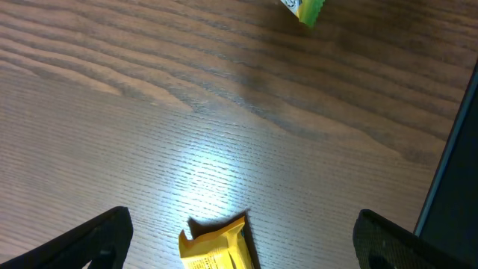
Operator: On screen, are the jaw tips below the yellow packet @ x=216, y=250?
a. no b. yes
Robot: a
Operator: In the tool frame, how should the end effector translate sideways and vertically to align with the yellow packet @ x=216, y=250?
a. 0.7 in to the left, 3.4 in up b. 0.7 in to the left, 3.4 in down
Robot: b
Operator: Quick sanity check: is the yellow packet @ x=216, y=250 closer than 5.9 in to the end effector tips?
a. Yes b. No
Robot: a
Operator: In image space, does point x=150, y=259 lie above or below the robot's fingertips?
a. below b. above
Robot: a
